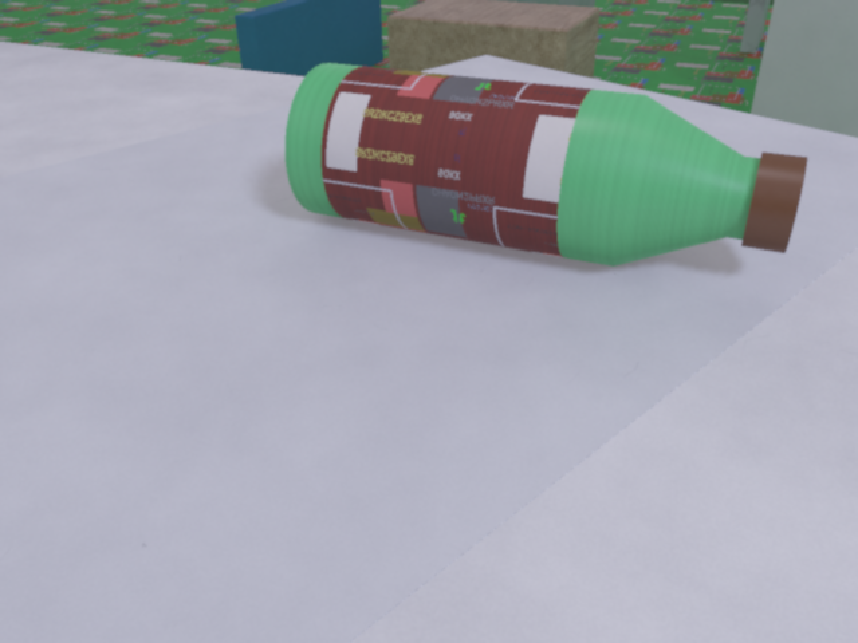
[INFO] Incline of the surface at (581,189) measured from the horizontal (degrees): 77
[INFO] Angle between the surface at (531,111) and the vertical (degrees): 60
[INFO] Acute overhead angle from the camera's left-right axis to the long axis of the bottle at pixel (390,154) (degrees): 24
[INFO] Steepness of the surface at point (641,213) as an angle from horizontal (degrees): 89
